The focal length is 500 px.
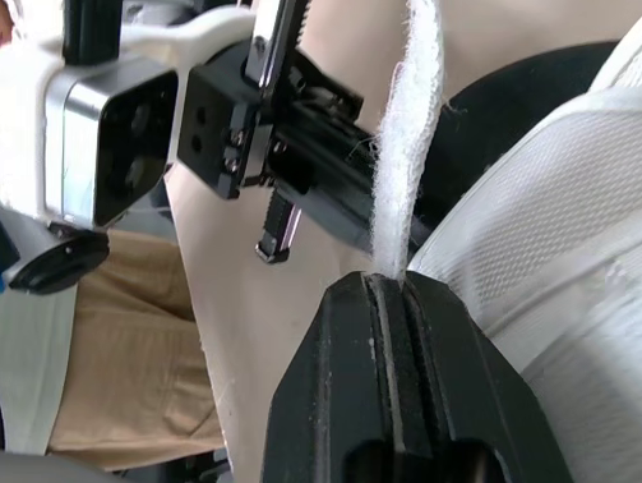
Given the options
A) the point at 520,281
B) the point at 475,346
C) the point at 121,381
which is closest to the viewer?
the point at 475,346

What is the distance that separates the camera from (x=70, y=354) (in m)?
0.67

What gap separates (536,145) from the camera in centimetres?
10.4

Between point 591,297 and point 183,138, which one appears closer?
point 591,297

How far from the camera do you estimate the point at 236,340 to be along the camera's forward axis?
303 millimetres

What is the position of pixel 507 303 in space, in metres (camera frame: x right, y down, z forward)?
(0.034, 0.011, 0.092)

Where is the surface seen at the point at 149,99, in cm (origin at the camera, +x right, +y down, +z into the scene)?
(-4.9, -4.1, 14.6)

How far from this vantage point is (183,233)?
397mm

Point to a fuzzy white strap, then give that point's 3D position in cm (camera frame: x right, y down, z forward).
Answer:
(410, 120), at (1.6, -2.2, 9.2)

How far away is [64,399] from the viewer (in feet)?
2.12

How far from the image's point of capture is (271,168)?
17.5 centimetres

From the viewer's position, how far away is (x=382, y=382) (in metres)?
0.06

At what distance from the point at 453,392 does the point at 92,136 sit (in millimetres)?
109

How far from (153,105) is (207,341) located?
0.21 m

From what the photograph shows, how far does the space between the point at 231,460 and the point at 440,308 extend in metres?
0.25

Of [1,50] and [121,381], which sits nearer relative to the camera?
[1,50]

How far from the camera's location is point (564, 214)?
93 millimetres

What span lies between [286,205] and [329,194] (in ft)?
0.13
